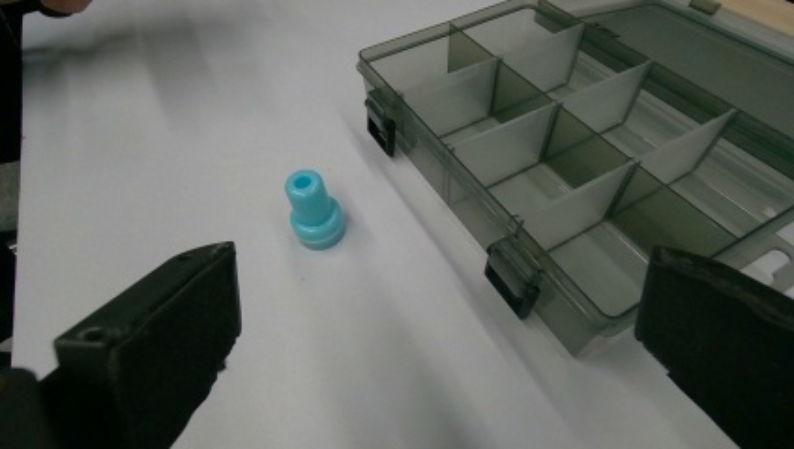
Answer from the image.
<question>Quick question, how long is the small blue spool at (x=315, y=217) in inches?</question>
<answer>roughly 1.5 in</answer>
